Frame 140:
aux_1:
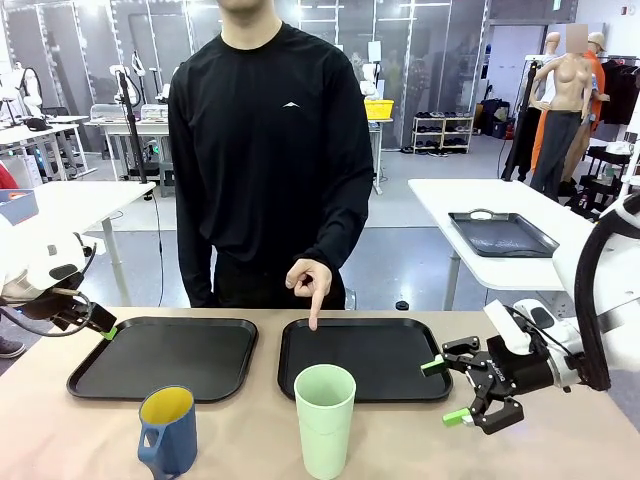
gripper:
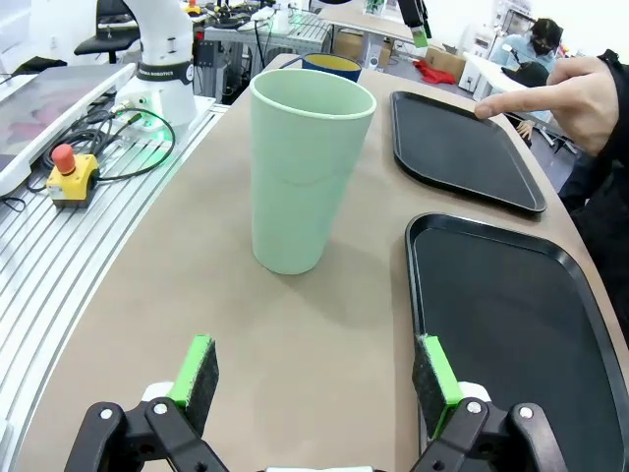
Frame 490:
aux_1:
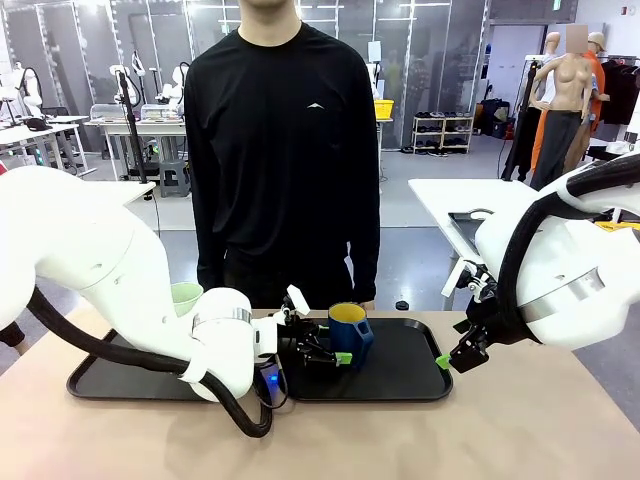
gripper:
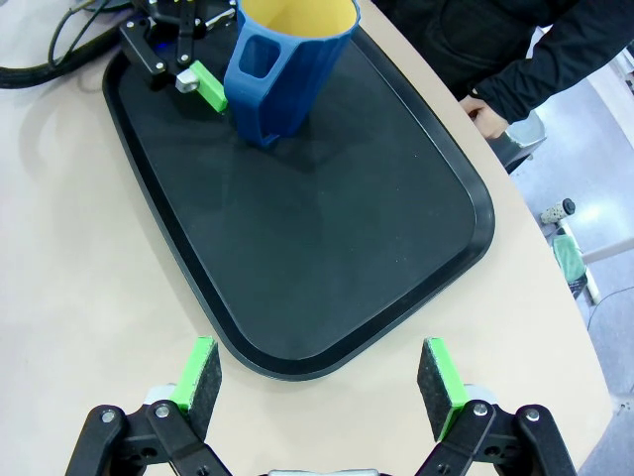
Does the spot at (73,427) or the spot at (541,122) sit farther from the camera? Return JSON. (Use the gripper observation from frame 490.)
{"value": "spot at (541,122)"}
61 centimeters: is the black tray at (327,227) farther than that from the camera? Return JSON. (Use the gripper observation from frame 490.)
{"value": false}
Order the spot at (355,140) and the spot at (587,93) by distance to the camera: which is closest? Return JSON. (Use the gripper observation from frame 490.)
{"value": "spot at (355,140)"}
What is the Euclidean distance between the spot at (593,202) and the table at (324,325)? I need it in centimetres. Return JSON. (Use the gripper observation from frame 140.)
{"value_cm": 58.3}
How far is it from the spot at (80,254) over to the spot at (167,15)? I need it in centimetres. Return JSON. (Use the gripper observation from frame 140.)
{"value_cm": 46.1}
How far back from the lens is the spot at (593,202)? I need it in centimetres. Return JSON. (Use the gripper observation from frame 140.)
{"value_cm": 51.5}
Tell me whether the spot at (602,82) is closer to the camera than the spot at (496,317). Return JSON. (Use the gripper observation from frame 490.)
{"value": false}
